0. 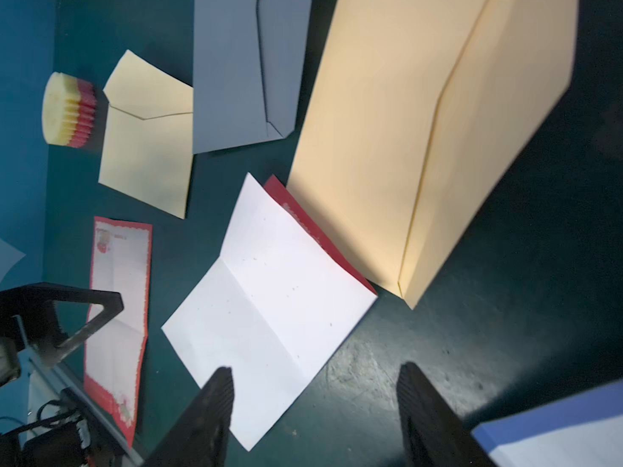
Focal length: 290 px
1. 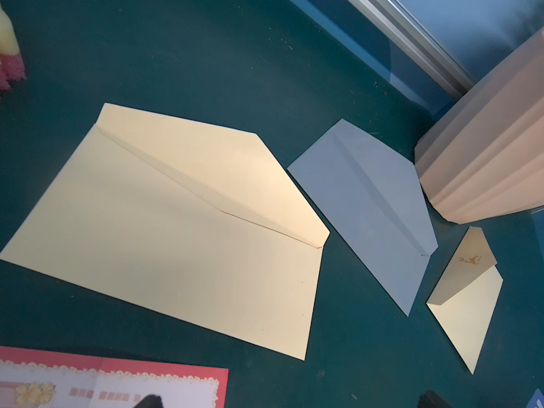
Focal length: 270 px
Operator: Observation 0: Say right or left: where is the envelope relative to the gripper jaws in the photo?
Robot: right
